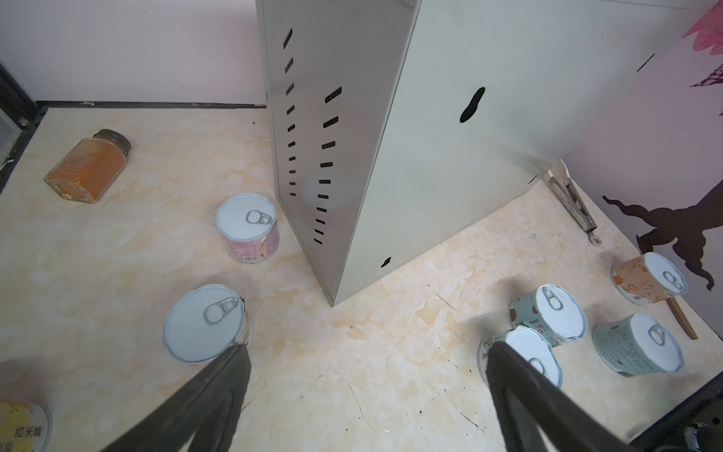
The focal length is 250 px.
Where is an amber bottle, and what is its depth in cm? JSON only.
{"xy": [94, 162], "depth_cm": 36.1}
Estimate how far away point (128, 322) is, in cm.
29.9
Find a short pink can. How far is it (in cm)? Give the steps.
Pixel: (247, 214)
Edges: (243, 194), (251, 262)
Span in the image = √((251 − 243)² + (262 − 194)²) = 68 px
Actual span ≈ 9.0 cm
Distance from the camera = focal length × actual span / span in the image = 250 × 9.0 / 68 = 33.1 cm
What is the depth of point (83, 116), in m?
0.447
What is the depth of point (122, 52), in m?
0.457
